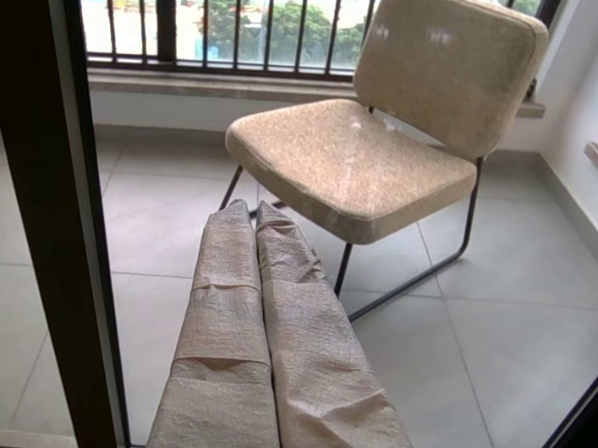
**Question:** Which sits in front relative to the camera, pixel <171, 53> or pixel <457, 43>?
**Answer:** Pixel <457, 43>

**Question:** Let me know the depth of pixel <434, 234>.
**Answer:** Approximately 6.1 feet

**Question:** between pixel <129, 291> and pixel <216, 120> which is further from camera
**Answer:** Pixel <216, 120>

**Question:** how far away is pixel <304, 77> from pixel <36, 14>
**Answer:** Approximately 5.3 feet

**Question:** Depth estimate for pixel <304, 77>, please.
**Answer:** Approximately 6.9 feet

**Question:** Range to pixel <36, 14>?
**Answer:** Approximately 1.8 feet

